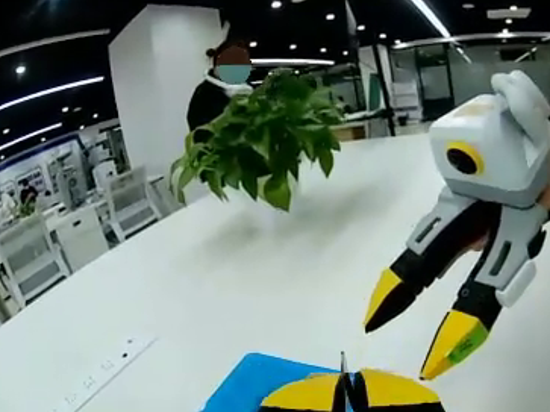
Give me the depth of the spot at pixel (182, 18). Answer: 305.1cm.
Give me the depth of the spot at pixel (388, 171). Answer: 97.8cm.
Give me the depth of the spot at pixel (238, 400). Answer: 25.2cm.
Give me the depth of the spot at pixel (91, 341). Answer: 45.9cm.
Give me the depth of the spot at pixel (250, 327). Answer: 40.2cm.
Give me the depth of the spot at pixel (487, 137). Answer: 15.2cm.
